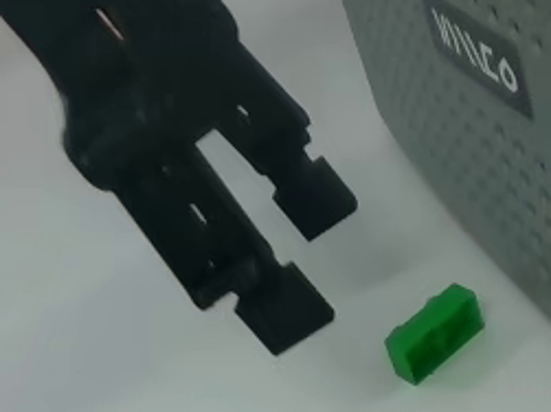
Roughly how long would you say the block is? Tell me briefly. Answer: The longest measurement of the block is around 3.4 cm.
